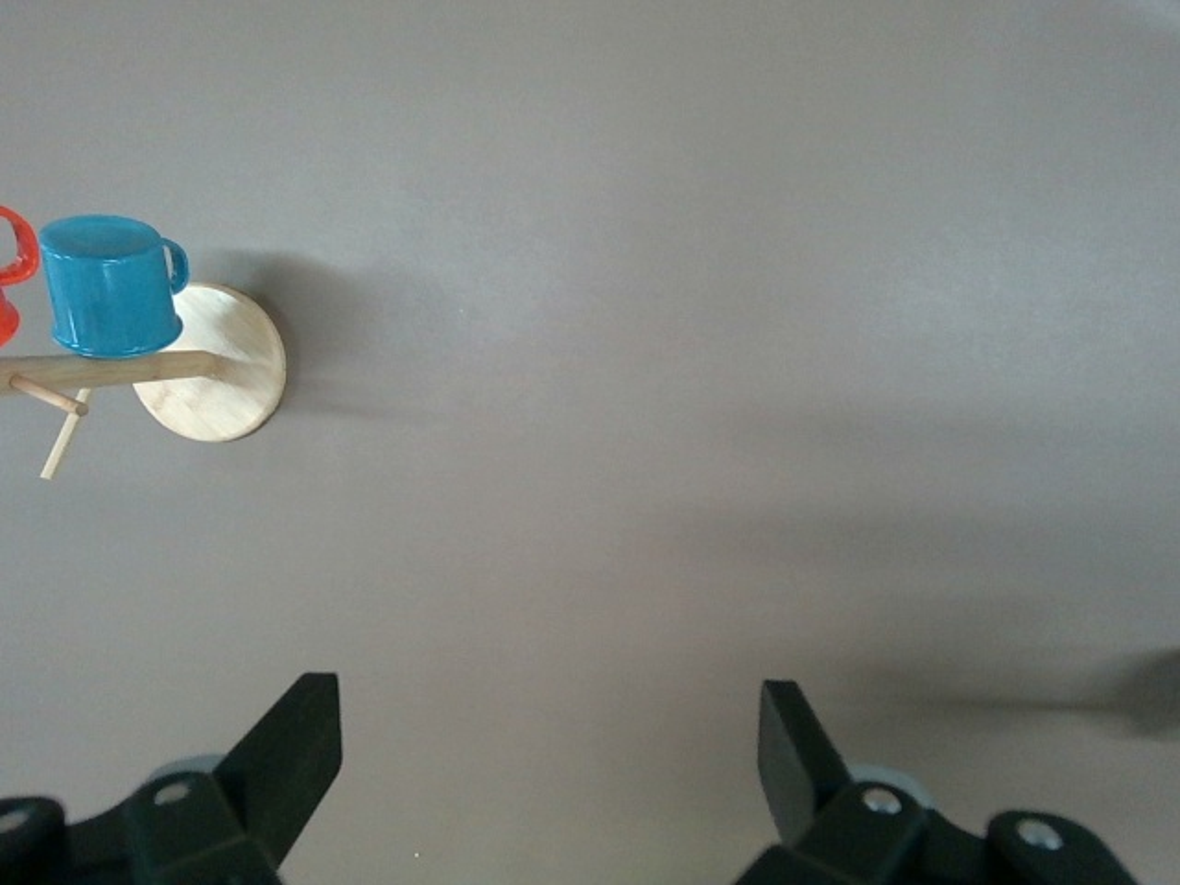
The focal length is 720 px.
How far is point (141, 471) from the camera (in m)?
0.607
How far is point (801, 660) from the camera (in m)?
0.611
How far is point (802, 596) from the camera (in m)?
0.602
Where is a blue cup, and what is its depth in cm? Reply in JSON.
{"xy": [113, 284], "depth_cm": 43.3}
